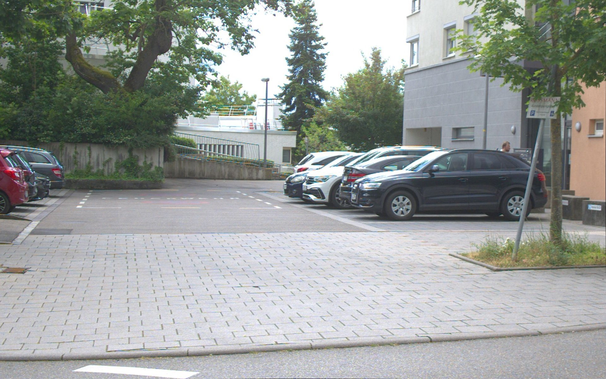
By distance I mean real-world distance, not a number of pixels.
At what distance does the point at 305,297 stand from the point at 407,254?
14.6 feet

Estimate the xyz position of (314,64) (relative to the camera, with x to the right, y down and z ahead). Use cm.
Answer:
(85, -776, 6977)

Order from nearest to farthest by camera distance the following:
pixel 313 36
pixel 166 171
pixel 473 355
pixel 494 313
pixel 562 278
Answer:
pixel 473 355, pixel 494 313, pixel 562 278, pixel 166 171, pixel 313 36

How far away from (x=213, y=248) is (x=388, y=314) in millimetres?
6855

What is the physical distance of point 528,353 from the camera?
28.2 feet

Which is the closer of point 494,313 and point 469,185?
point 494,313

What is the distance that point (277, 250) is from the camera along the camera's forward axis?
16657 millimetres

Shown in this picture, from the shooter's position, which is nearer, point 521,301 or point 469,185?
point 521,301

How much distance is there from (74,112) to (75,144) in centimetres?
121

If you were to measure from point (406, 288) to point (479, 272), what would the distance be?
180 cm

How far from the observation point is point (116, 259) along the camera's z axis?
1587cm

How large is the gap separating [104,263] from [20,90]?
90.1 ft

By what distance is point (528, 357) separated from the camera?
27.9 ft

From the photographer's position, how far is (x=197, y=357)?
8711mm

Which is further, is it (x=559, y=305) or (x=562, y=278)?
(x=562, y=278)

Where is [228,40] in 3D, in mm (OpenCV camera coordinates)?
(-2694, -5344, 40154)

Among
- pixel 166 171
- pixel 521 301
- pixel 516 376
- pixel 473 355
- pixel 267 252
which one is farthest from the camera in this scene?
pixel 166 171

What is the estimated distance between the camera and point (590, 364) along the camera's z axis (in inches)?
321

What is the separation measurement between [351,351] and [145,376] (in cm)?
170

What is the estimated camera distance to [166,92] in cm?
4156

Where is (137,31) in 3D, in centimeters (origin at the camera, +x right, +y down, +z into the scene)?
(-735, -685, 4849)

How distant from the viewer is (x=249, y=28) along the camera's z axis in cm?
4039

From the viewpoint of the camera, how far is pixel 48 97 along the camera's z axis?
3957cm
